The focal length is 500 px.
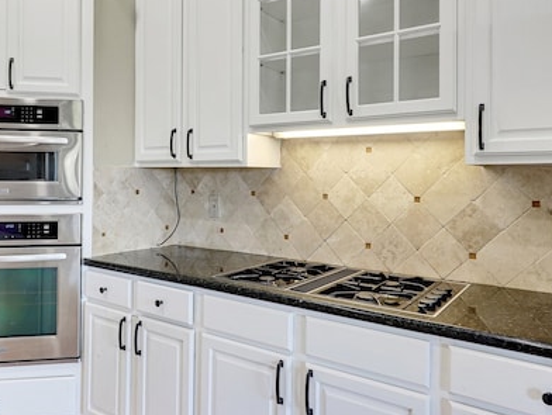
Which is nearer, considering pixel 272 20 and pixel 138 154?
pixel 272 20

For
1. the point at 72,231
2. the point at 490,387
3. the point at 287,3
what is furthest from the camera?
the point at 72,231

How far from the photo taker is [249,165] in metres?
2.31

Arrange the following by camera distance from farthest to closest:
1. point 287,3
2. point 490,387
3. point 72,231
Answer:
point 72,231
point 287,3
point 490,387

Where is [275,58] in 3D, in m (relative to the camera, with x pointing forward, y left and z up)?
(2.15, 0.00, 0.66)

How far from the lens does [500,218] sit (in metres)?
1.96

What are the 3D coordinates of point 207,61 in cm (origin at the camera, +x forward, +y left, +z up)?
(234, 33, 71)

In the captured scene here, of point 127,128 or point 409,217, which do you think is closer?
point 409,217

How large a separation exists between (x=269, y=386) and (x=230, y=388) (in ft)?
0.65

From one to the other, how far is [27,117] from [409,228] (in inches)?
74.5

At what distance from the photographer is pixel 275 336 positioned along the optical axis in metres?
1.85

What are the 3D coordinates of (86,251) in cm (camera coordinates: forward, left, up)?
(252, 97, -22)

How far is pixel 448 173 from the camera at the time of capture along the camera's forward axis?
2.06 meters

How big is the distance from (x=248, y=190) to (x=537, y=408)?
1.68 meters

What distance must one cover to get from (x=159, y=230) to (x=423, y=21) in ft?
5.95

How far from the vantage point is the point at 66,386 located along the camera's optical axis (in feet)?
8.29

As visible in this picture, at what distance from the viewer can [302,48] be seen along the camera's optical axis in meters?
2.07

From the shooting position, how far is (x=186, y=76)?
2419 mm

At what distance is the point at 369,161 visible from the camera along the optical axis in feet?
7.40

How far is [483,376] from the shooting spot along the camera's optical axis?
1453mm

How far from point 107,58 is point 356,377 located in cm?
199

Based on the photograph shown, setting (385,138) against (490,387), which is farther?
(385,138)

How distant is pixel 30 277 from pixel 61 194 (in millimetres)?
432
